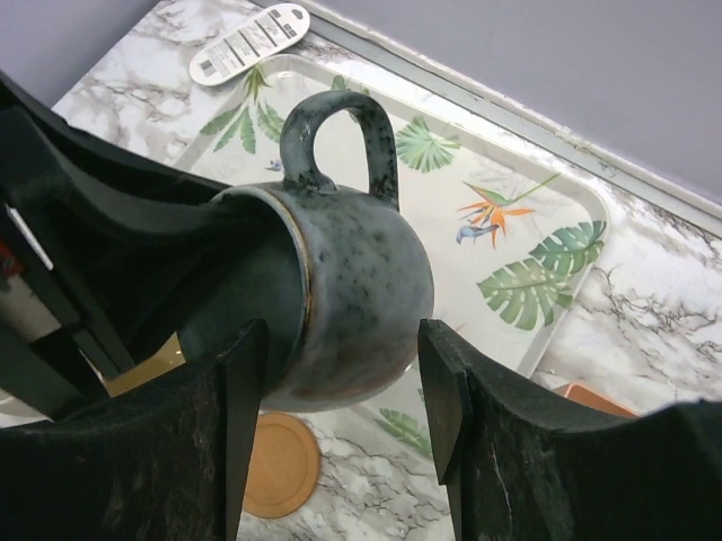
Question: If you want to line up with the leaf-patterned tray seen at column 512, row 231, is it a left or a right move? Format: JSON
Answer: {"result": "right"}

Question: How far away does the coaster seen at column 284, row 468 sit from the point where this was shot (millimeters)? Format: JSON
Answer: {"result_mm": 402}

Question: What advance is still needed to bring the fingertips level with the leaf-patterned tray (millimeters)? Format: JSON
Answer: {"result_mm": 230}

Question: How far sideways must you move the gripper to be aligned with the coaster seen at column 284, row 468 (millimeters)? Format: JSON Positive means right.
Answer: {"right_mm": -64}

